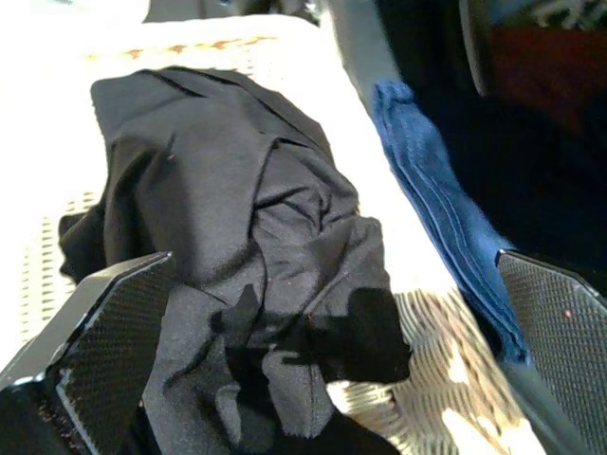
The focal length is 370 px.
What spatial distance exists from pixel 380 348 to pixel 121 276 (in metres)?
0.12

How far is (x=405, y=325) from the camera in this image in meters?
0.18

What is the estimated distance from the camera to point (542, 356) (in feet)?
0.27

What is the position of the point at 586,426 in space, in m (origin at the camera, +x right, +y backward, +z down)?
(0.057, -0.074, 0.040)

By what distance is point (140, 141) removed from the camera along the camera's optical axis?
8.01 inches

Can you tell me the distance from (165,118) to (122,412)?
0.17 metres

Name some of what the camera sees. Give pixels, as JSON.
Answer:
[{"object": "navy blue cloth", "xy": [427, 170]}]

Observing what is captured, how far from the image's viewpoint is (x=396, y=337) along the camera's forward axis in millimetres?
170

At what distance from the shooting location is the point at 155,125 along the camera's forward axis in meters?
0.21

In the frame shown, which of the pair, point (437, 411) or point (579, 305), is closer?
point (579, 305)

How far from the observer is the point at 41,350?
0.201ft

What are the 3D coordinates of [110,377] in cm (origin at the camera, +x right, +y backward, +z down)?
(-3.8, -7.3, 3.0)

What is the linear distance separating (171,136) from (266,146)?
5.3cm

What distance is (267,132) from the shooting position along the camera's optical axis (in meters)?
0.21

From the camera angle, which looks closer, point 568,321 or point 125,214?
point 568,321

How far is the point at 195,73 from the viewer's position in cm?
23.0

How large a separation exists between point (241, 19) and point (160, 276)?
8.01 inches
